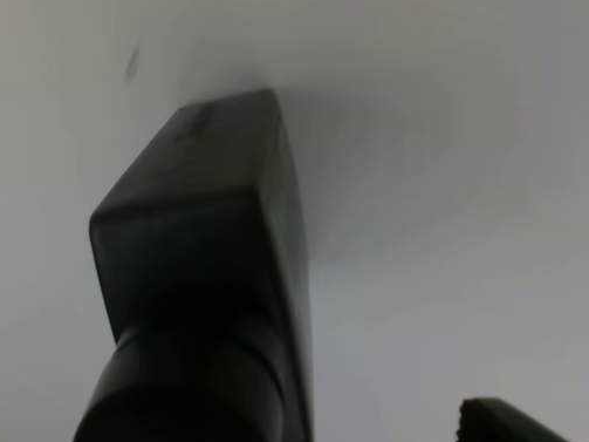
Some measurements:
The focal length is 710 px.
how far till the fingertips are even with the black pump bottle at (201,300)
0.011 meters

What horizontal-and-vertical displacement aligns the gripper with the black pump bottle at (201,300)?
0.006 meters left and 0.017 meters up

